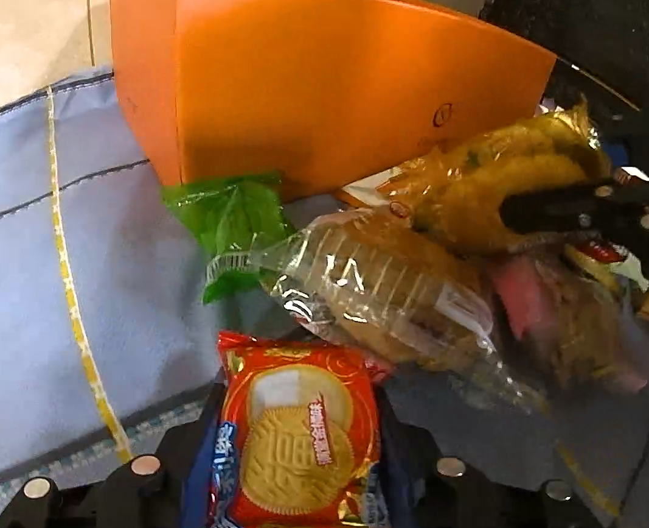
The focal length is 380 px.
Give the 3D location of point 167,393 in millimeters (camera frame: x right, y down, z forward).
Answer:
(-53, 43, 113)

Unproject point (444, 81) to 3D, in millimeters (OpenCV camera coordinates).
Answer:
(79, -120, 216)

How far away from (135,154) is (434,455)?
23.6cm

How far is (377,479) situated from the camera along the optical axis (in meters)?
0.08

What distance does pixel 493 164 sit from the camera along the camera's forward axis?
14.2 cm

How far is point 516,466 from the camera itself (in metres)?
0.11

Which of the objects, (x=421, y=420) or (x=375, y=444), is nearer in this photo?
(x=375, y=444)

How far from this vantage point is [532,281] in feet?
0.45

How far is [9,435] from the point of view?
8.6cm

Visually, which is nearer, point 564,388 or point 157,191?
point 564,388

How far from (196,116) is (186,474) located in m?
0.14

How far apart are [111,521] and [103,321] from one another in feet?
0.31

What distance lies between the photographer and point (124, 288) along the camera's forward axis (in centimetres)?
14.2

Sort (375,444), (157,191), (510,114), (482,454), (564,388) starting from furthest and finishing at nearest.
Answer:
(510,114), (157,191), (564,388), (482,454), (375,444)

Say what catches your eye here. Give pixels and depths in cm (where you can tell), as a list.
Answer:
- green packet (235, 218): 13.9 cm
- red biscuit packet (295, 444): 8.5 cm
- clear-wrapped brown cake (380, 293)

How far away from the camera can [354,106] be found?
0.19 m

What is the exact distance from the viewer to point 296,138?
0.18 meters

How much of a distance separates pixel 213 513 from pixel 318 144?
177 millimetres
